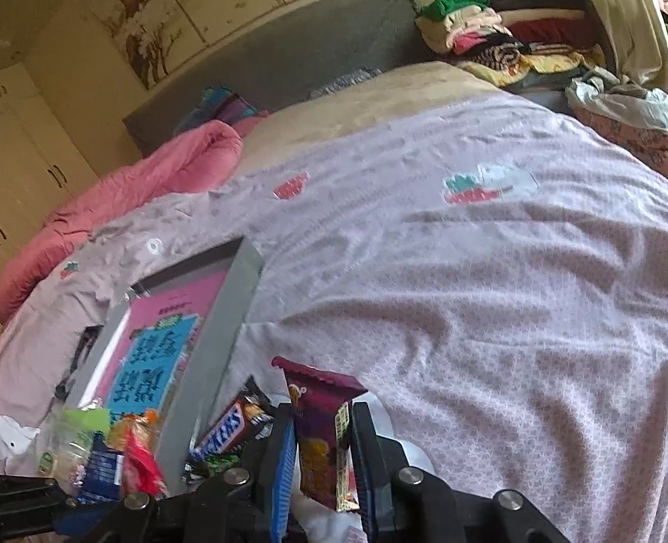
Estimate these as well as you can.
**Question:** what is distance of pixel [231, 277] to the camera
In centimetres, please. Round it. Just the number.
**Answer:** 29

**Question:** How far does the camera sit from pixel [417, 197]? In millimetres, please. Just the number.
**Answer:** 311

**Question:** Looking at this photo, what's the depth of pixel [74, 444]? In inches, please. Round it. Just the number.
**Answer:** 7

